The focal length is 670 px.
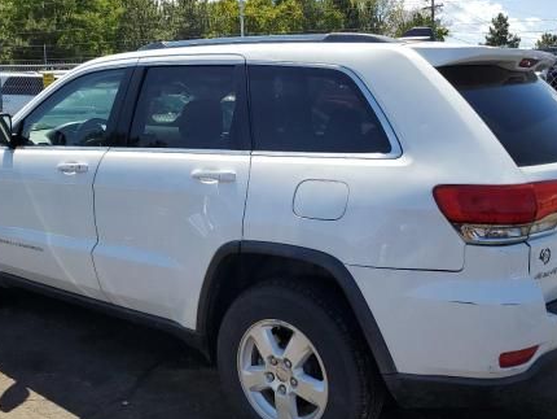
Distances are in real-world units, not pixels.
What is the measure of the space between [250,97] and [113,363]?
6.49ft

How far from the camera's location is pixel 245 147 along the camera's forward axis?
10.4 feet

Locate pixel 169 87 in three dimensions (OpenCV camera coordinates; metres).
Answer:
(-0.59, -0.66, 3.63)

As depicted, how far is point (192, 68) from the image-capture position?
3542 mm

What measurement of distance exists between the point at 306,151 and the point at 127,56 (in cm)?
151

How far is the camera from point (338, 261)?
2711mm

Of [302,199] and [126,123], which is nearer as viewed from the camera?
[302,199]

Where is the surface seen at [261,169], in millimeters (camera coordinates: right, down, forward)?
(-79, -180, 3014)

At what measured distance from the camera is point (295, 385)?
2.97 m

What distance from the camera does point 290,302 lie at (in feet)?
9.48

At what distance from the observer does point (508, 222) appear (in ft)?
8.13

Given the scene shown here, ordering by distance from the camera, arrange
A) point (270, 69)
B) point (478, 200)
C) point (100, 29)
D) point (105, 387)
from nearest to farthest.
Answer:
point (478, 200), point (270, 69), point (105, 387), point (100, 29)

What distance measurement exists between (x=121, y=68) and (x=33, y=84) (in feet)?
44.6

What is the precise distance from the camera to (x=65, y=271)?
4.00m

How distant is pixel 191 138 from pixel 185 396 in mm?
1447

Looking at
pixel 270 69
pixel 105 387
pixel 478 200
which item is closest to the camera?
pixel 478 200

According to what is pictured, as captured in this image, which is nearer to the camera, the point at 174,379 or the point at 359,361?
the point at 359,361

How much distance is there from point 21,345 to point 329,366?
2516mm

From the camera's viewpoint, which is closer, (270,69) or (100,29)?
(270,69)

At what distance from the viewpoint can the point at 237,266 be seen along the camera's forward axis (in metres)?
3.21

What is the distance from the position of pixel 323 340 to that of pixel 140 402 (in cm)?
138

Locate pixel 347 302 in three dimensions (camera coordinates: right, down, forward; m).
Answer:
(0.29, 0.40, 2.85)

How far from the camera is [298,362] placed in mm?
2945
